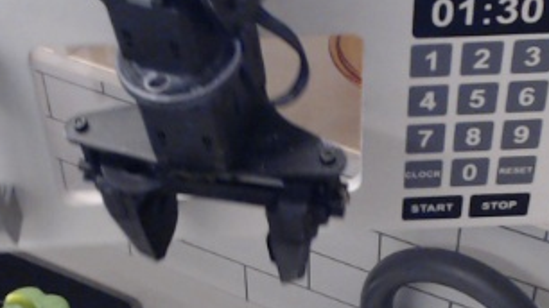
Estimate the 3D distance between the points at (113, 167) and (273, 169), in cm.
6.5
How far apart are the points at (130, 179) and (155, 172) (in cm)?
1.0
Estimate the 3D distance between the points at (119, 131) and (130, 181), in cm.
2.0
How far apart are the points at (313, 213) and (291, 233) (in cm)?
1.1
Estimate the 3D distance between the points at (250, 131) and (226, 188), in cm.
2.4
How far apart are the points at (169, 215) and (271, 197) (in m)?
0.065
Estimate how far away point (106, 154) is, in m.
0.402
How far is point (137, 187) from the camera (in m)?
0.405
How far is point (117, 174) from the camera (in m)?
0.401
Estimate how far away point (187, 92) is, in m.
0.340
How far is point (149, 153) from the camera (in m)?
0.387
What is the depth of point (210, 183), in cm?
39.9
